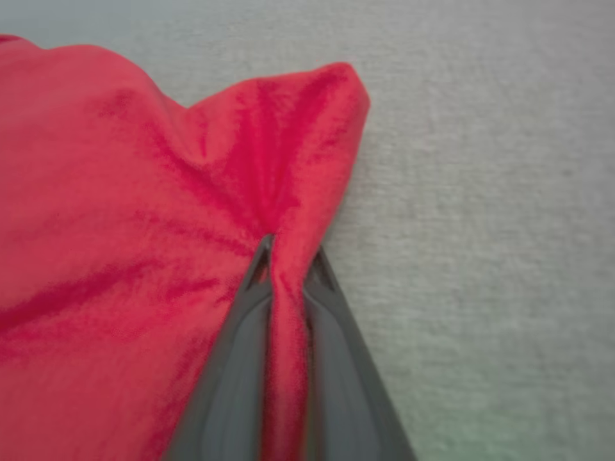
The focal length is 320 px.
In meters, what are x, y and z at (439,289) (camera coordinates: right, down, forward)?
(0.038, 0.017, 0.093)

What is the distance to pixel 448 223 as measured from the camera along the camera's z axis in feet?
0.340

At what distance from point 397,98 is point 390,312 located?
9.6 centimetres

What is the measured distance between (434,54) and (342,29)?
0.057m

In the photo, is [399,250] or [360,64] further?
[360,64]

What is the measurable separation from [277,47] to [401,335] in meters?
0.161

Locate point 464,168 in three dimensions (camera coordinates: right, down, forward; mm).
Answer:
(57, -23, 115)

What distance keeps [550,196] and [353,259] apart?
7.1cm

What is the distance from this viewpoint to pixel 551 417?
0.249 feet

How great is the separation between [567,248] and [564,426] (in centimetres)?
5.1

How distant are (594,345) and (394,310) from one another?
2.07 inches

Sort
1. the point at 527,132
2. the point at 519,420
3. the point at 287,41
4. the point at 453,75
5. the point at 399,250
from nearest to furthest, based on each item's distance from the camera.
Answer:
the point at 519,420 < the point at 399,250 < the point at 527,132 < the point at 453,75 < the point at 287,41

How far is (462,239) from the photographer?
10.0 cm

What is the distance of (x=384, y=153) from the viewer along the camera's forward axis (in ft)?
0.397

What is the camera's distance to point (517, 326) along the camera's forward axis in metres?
0.087

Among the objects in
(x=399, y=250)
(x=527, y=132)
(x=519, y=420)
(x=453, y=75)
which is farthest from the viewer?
(x=453, y=75)

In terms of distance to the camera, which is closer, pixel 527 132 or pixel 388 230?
pixel 388 230

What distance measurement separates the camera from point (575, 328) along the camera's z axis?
3.39 inches

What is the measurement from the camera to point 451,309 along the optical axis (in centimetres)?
9.0

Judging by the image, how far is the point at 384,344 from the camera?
0.086m

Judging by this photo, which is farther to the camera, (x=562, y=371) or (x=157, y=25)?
(x=157, y=25)

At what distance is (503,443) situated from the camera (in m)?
0.074

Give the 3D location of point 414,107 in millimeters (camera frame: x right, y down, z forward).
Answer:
(45, -53, 135)
